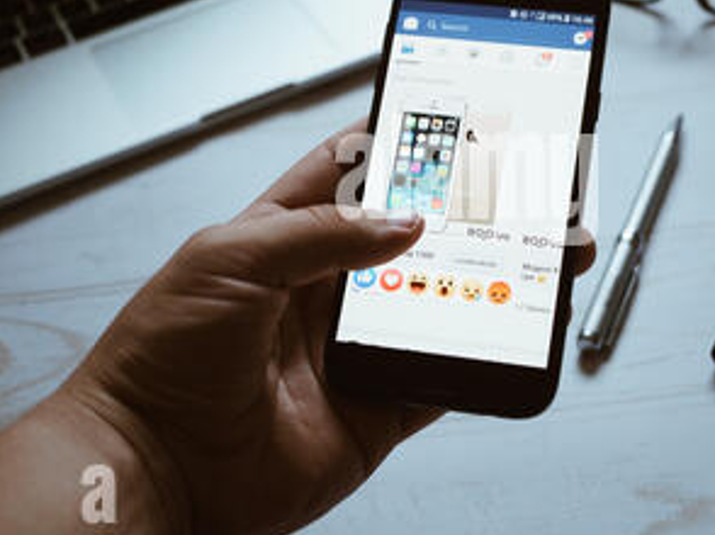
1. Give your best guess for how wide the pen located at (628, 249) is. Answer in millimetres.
~11 mm.
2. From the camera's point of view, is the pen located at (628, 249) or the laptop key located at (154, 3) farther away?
The laptop key.
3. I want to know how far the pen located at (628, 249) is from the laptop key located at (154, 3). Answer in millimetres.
~267 mm.
